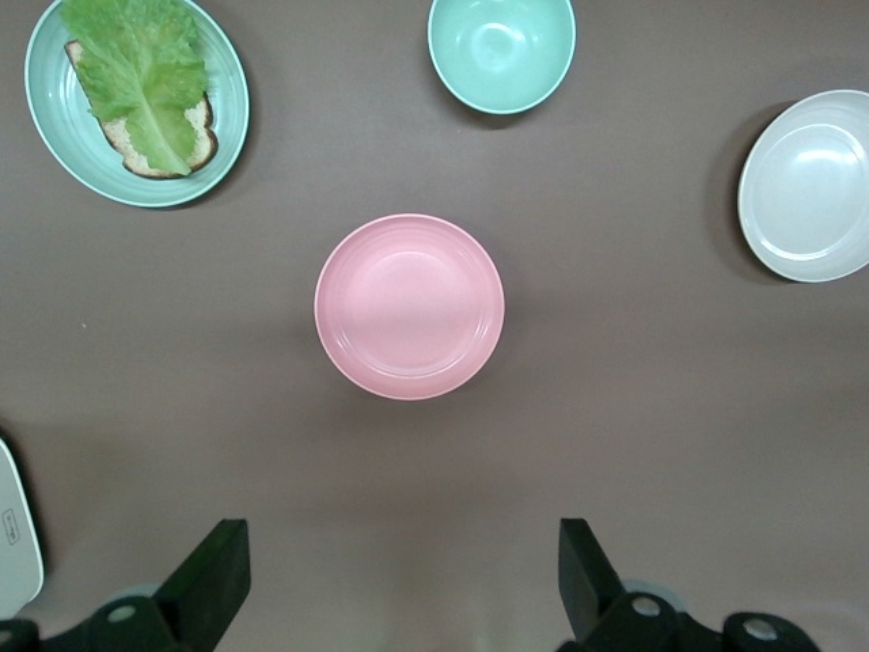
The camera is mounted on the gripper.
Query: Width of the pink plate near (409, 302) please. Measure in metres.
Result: Somewhere near 0.197 metres.
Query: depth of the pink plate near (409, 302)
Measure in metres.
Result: It's about 0.570 metres away.
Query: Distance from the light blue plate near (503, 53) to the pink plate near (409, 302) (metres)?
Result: Roughly 0.265 metres in a straight line.
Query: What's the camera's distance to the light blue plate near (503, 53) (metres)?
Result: It's about 0.512 metres away.
